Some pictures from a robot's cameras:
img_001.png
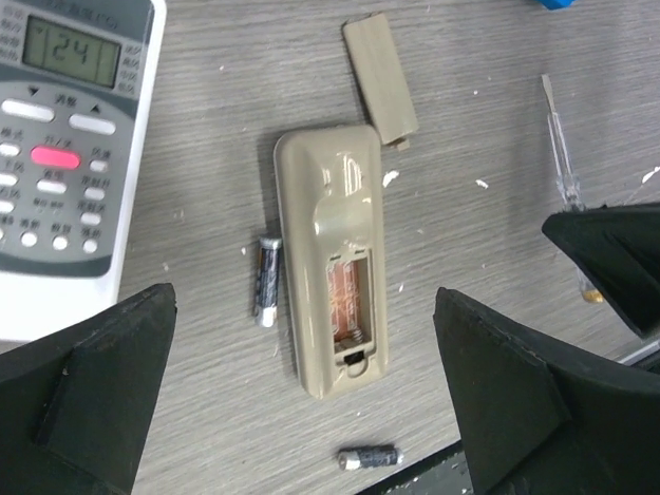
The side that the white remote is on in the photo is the left.
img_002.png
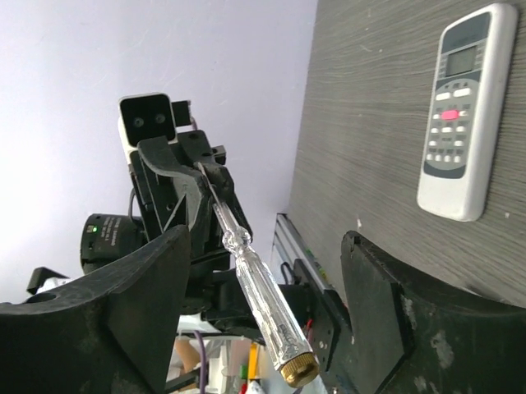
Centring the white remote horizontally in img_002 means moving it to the left.
